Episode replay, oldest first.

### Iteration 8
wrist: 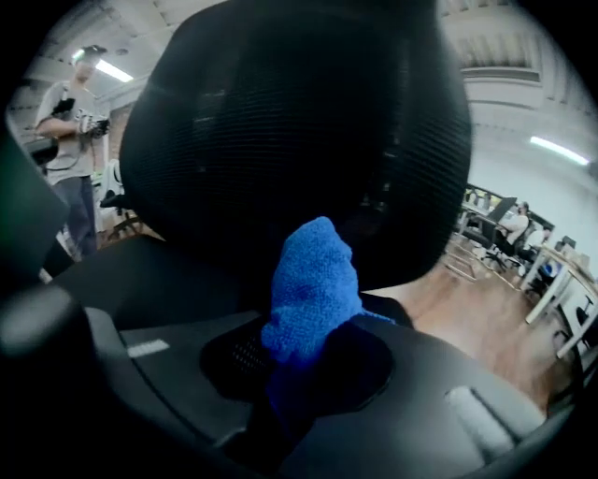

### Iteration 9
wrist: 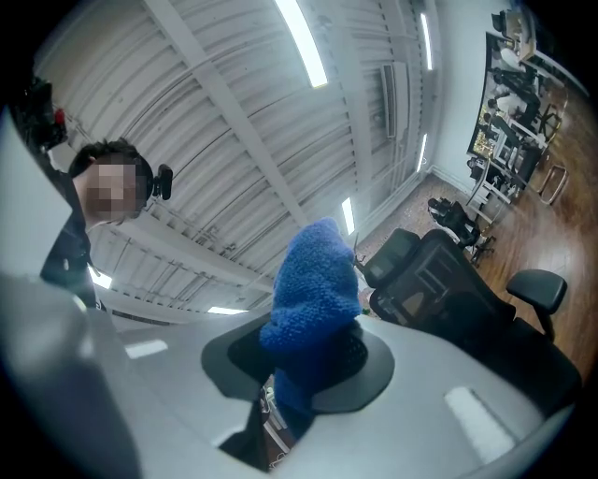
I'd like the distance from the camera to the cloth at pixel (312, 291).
The cloth at pixel (312, 291) sits 7.3 cm from the camera.
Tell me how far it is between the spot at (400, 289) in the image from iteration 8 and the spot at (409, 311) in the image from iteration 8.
In the real scene, the spot at (400, 289) in the image from iteration 8 and the spot at (409, 311) in the image from iteration 8 are separated by 20.4 cm, point to point.
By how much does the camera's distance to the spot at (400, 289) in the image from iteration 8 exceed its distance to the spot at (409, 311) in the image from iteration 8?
From the camera, the spot at (400, 289) in the image from iteration 8 is more distant than the spot at (409, 311) in the image from iteration 8 by 17.7 cm.
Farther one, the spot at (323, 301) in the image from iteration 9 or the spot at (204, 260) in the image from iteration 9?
Of the pair the spot at (323, 301) in the image from iteration 9 and the spot at (204, 260) in the image from iteration 9, the one farther out is the spot at (204, 260) in the image from iteration 9.
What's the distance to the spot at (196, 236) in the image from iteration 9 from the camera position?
Looking through the camera, the spot at (196, 236) in the image from iteration 9 is about 172.3 cm away.
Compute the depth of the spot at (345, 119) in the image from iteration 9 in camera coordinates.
The spot at (345, 119) in the image from iteration 9 has a depth from the camera of 172.8 cm.
